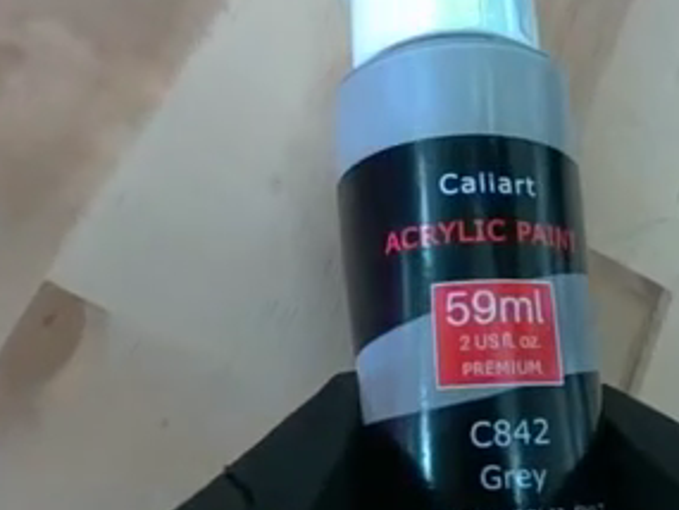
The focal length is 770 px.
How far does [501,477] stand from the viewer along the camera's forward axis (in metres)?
0.08

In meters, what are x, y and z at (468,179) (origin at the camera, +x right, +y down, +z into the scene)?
(0.015, -0.009, 0.088)

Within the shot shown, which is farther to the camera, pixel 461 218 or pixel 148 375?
pixel 148 375

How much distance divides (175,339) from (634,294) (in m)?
0.07

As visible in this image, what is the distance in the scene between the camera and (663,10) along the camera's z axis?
142 mm

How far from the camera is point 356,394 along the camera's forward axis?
0.322 ft

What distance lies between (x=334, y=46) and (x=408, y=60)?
1.52 inches

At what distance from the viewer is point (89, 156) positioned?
0.12 metres

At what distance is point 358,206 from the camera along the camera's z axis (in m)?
0.10

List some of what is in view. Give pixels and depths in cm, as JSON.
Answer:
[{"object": "grey paint bottle", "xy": [468, 270], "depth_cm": 8.6}]

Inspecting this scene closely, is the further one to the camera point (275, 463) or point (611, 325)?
point (611, 325)

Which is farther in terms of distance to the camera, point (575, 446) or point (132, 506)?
point (132, 506)

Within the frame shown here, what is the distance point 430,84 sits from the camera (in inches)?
3.64

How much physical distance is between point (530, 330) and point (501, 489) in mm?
18

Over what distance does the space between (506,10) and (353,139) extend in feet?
0.09

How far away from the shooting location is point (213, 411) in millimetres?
110

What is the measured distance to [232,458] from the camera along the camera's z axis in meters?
0.11

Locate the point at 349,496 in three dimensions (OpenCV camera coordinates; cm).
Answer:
(0.1, 2.6, 8.2)
